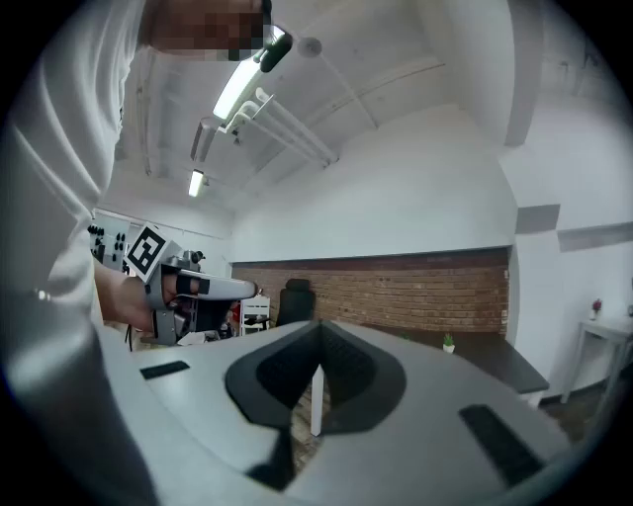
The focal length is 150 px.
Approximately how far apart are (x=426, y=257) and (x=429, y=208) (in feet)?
1.414

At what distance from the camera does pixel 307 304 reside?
1851 mm

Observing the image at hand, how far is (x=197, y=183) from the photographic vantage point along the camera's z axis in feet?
8.586

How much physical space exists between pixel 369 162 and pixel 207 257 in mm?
4856

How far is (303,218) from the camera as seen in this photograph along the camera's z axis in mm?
2170

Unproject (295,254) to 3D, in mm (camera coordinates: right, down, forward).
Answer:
(-370, 99, 2127)

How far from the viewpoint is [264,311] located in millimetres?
1937

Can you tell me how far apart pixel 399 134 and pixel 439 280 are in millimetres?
1614

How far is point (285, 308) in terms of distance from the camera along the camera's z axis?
6.175 ft

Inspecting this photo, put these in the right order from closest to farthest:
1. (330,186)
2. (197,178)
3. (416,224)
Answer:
(416,224), (330,186), (197,178)

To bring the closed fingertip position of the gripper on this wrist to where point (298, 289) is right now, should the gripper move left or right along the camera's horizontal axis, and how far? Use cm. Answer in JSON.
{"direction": "left", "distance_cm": 30.2}

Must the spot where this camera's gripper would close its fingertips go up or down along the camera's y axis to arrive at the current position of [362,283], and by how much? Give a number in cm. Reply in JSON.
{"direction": "down", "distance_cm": 32.5}

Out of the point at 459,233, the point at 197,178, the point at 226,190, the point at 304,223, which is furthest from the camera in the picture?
the point at 226,190

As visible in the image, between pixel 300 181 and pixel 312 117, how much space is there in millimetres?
1051

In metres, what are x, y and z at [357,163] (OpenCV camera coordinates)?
(0.456, -1.049, 1.693)

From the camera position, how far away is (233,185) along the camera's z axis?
324.1 centimetres

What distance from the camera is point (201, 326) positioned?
0.599 ft

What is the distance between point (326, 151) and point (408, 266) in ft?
5.731

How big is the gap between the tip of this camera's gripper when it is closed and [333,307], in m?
1.728

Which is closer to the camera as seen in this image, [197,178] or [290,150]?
[290,150]

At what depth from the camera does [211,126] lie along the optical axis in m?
1.325

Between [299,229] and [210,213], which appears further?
[210,213]

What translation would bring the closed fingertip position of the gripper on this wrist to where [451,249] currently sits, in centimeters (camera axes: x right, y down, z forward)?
(101.2, -3.8, 83.0)

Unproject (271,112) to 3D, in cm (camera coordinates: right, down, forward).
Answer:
(-56.1, -154.1, 130.4)

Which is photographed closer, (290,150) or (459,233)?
(459,233)

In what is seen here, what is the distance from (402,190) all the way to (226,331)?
10.928 ft

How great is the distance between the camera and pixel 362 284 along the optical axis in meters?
1.527
